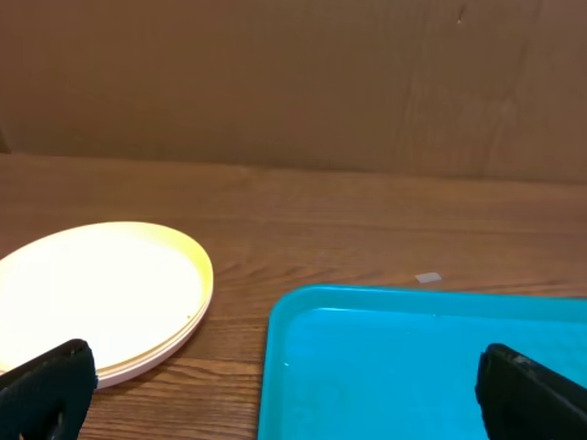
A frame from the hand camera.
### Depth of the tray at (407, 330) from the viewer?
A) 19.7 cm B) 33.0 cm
B

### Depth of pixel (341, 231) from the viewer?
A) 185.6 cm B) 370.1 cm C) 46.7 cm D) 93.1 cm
C

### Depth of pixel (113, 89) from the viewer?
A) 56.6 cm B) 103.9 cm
A

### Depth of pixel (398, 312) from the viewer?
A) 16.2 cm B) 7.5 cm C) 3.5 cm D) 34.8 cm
D

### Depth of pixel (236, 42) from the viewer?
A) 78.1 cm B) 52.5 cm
B

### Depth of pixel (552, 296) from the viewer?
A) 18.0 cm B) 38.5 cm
B

